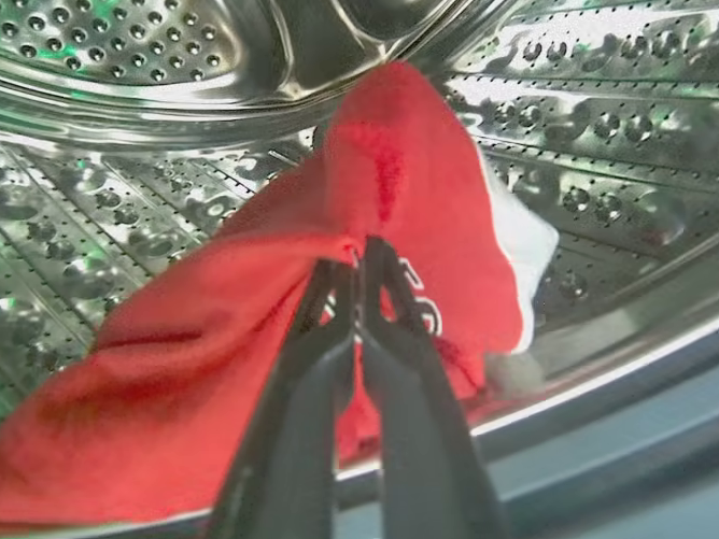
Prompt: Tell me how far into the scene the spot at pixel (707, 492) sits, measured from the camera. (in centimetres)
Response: approx. 13.6 cm

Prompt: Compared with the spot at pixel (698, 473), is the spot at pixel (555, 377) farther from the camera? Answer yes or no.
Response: yes

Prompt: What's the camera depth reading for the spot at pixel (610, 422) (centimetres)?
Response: approx. 15.6 cm

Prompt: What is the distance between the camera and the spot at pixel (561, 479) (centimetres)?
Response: approx. 15.4 cm

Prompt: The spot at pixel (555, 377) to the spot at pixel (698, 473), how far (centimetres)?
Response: approx. 4.5 cm

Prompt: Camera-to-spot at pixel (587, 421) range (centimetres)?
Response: approx. 15.9 cm

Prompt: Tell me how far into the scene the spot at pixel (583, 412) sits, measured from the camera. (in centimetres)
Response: approx. 16.1 cm

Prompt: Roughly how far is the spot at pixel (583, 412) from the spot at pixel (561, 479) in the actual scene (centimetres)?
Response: approx. 2.0 cm

